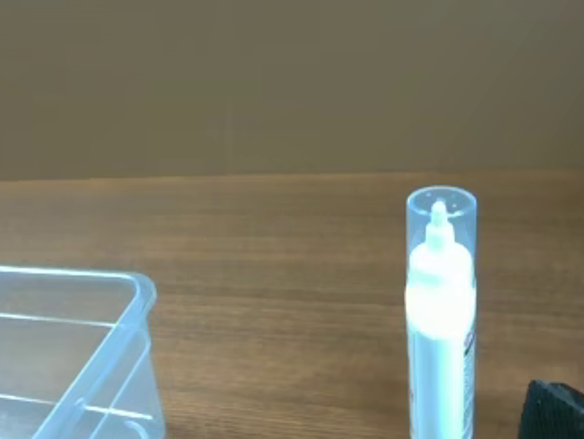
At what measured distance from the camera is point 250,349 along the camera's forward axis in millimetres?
401

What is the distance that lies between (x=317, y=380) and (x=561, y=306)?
177 millimetres

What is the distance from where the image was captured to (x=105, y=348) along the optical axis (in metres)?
0.26

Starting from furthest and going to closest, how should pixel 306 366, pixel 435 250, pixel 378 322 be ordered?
1. pixel 378 322
2. pixel 306 366
3. pixel 435 250

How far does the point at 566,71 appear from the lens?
55.4cm

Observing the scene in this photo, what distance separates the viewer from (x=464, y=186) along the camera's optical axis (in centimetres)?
58.5

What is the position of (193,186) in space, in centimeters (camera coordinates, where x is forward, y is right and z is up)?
(65.5, -11.2, 3.8)

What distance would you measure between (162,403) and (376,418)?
0.13 metres

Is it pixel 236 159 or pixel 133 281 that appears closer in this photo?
pixel 133 281

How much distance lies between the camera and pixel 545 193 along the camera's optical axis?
0.56 metres

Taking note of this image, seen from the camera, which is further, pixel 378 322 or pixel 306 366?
pixel 378 322

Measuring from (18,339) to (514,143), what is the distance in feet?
1.60

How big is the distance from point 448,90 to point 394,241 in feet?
0.58

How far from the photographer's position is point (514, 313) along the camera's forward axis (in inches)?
16.08

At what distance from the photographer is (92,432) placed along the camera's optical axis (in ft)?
0.87

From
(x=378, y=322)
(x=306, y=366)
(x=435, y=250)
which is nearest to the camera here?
(x=435, y=250)

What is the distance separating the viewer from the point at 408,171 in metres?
0.63

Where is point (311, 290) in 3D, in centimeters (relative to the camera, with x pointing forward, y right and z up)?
(45.4, 1.5, -5.4)

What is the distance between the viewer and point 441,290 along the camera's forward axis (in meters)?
0.26

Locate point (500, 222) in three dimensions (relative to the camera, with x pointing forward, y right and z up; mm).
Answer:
(518, 181, -2)

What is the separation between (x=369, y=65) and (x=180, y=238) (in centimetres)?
25.3

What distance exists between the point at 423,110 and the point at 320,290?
0.805 ft
